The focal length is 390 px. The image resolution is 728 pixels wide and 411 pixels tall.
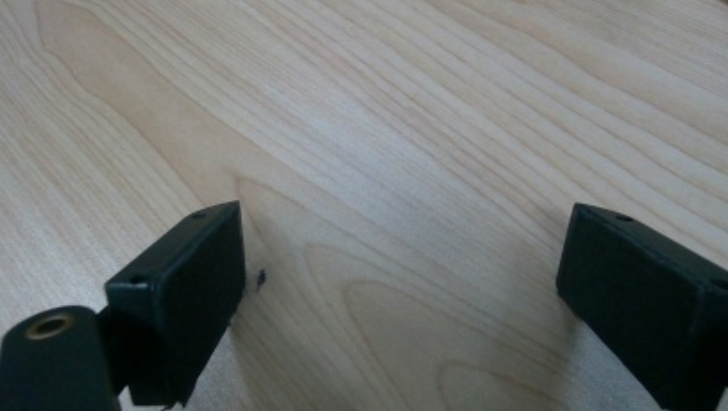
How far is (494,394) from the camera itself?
0.09 meters

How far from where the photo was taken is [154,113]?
128mm

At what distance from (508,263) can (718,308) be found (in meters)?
0.05

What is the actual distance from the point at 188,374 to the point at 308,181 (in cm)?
6.2

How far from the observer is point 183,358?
0.214ft

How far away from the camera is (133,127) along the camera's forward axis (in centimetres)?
12.5

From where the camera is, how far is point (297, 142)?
0.400 feet

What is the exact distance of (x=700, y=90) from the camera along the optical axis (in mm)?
132

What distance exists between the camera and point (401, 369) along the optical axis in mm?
91

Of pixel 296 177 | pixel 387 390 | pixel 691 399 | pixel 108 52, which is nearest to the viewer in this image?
pixel 691 399

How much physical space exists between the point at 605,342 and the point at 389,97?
0.303ft

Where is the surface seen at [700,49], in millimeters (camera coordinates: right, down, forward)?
(122, -57, 141)

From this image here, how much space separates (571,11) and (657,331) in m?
0.13

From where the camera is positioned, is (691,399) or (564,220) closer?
(691,399)

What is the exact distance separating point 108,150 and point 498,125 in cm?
12.4

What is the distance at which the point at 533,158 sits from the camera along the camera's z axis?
0.390 ft

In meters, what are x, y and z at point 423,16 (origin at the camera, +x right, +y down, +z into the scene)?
(0.023, -0.073, 0.150)

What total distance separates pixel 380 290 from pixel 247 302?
0.03 meters

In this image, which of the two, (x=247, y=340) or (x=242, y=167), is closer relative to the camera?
(x=247, y=340)

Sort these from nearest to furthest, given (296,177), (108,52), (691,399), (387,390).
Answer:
(691,399), (387,390), (296,177), (108,52)

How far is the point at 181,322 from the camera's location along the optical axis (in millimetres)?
65

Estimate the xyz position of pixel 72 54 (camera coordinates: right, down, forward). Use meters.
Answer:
(-0.107, -0.056, 0.141)
